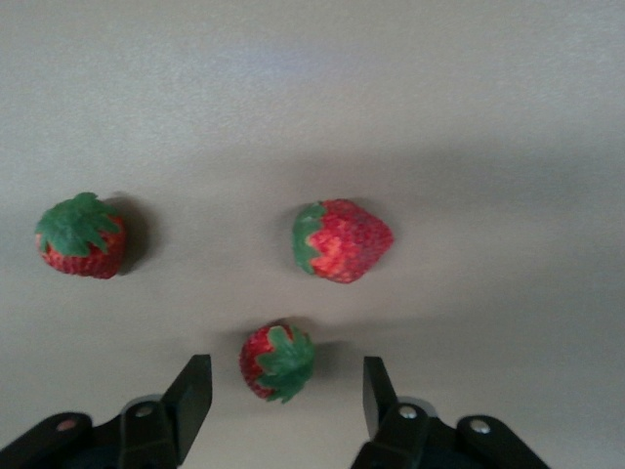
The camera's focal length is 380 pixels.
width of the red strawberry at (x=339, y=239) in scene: 3 cm.
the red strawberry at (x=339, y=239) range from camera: 13 cm.
